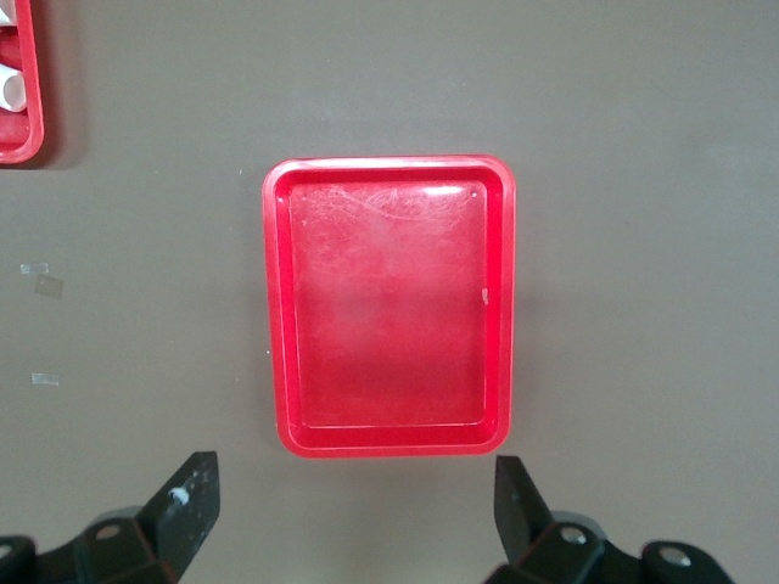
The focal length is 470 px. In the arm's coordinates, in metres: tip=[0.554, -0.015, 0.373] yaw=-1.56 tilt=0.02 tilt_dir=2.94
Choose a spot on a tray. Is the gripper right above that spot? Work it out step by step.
Tray: at (391, 250)
Going straight down, the gripper lands at: (381, 300)
Gap right in the picture: about 0.012 m
Gap up in the picture: about 0.057 m
Picture right, in the arm's axes = (cos(yaw), sin(yaw)) = (cos(-1.56), sin(-1.56)) = (0.011, -1.000)
Picture up, in the arm's axes = (-sin(yaw), cos(yaw)) = (1.000, 0.011)
Move = gap right * picture right + gap up * picture up = 0.012 * (0.011, -1.000) + 0.057 * (1.000, 0.011) = (0.057, -0.011) m
Goal = tip + move = (0.554, -0.015) + (0.057, -0.011) = (0.611, -0.026) m
Distance to move = sqrt(0.057^2 + (-0.011)^2) = 0.058 m
Lined up (within 0.02 m)? 0.058 >= 0.02, so no
